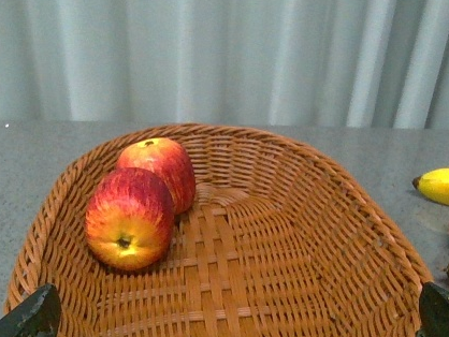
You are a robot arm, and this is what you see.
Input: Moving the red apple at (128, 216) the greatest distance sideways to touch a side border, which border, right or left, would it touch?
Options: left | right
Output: right
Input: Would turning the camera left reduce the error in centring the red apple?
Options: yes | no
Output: yes
